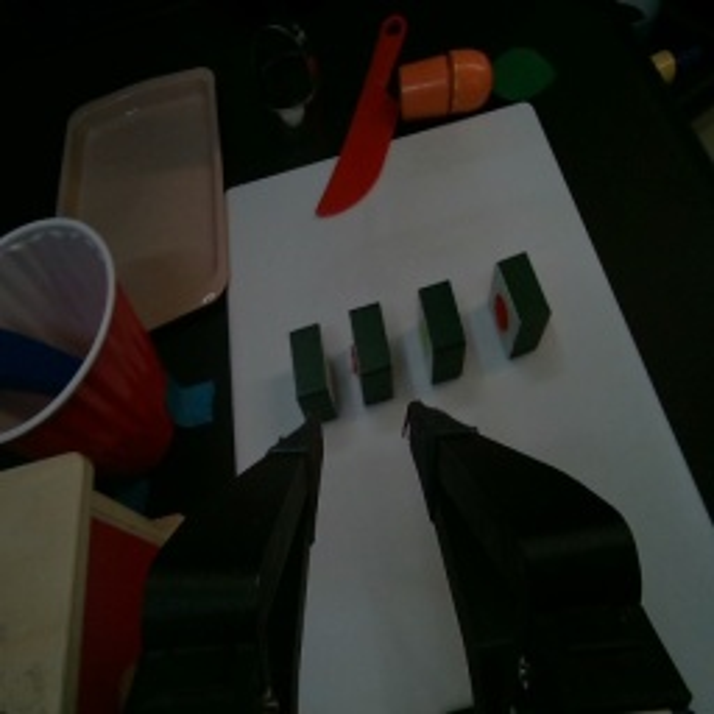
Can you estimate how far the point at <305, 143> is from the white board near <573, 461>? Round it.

approx. 25 cm

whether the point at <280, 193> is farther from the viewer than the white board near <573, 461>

yes

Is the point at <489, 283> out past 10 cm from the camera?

yes

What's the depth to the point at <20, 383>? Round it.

approx. 20 cm

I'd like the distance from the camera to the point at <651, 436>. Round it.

approx. 22 cm

